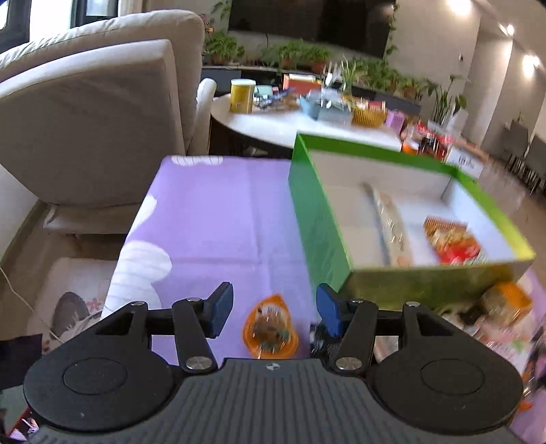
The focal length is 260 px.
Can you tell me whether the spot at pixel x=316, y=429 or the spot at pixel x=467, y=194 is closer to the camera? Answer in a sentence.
The spot at pixel x=316, y=429 is nearer.
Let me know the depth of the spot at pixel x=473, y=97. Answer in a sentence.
I'd say 260.9 cm.
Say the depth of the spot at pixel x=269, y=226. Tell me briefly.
Roughly 25.2 cm.
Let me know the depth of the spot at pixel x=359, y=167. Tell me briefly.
Maybe 31.3 cm.
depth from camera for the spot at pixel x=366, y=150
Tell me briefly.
Roughly 29.9 cm.
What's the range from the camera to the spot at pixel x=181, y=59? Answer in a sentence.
I'd say 38.8 cm.
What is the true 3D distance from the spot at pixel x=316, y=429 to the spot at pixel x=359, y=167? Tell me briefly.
Around 31.7 cm.
